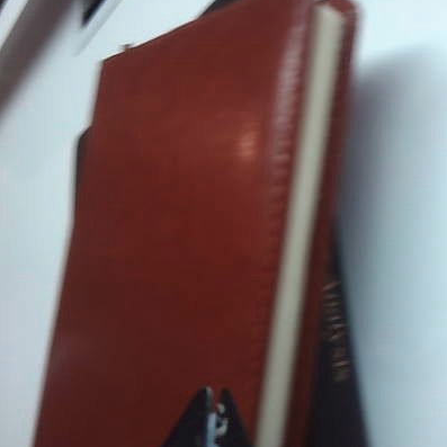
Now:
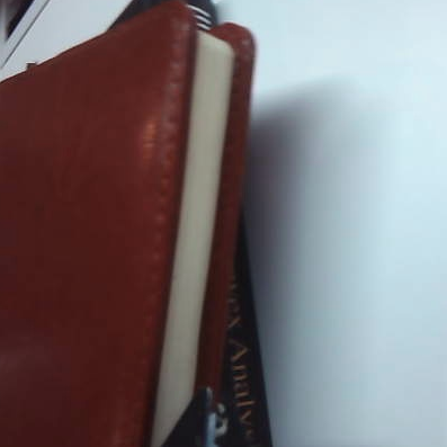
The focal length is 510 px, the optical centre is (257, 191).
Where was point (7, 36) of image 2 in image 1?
[82, 25]
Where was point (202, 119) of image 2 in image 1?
[320, 73]
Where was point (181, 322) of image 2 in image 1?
[302, 245]
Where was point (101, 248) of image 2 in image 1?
[225, 186]
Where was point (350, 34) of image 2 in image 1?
[441, 4]
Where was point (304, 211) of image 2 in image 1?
[394, 164]
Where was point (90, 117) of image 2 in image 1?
[209, 78]
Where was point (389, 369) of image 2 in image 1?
out of view
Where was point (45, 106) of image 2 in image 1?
[158, 73]
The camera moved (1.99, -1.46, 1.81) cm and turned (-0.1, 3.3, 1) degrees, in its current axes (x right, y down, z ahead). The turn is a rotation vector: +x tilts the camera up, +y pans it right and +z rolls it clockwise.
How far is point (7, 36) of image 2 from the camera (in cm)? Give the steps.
Match in image 1: (82, 25)
Lens distortion: small
Without the rotation = (82, 25) rotated by (0.1, -3.3, -1) degrees = (45, 24)
Parallax in x = 45 - 7 = 38 px
Pixels from centre = 45 - 257 = -212 px
Depth = (focal length × move right - pixels from centre × move ahead) / parallax = (510 × 1.99 - (-212) × 1.81) / 38 = (1014.9 - (-383.72)) / 38 = 1398.62 / 38 = 36.8 cm
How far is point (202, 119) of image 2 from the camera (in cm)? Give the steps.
Match in image 1: (320, 73)
Lens distortion: small
Without the rotation = (320, 73) rotated by (0.1, -3.3, -1) degrees = (288, 72)
Parallax in x = 288 - 202 = 86 px
Pixels from centre = 288 - 257 = 31 px
Depth = (focal length × move right - pixels from centre × move ahead) / parallax = (510 × 1.99 - 31 × 1.81) / 86 = (1014.9 - 56.11) / 86 = 958.79 / 86 = 11.1 cm
